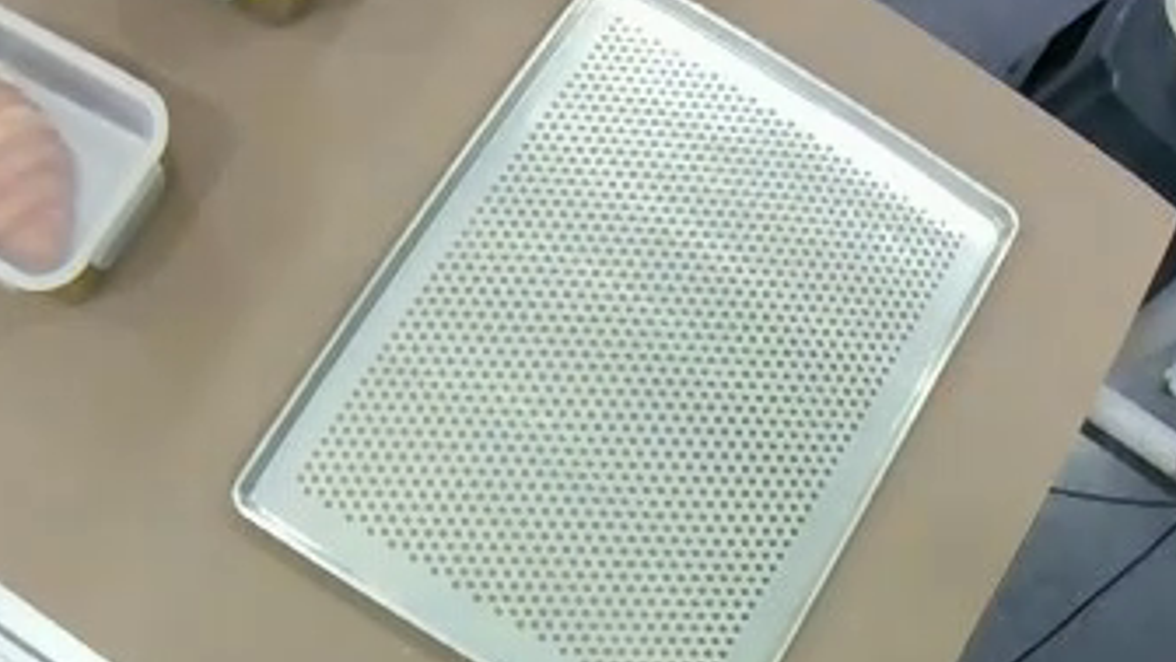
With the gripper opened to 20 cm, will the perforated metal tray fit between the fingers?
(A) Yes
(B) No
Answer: B
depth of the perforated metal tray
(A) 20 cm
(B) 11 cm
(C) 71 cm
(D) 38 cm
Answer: C
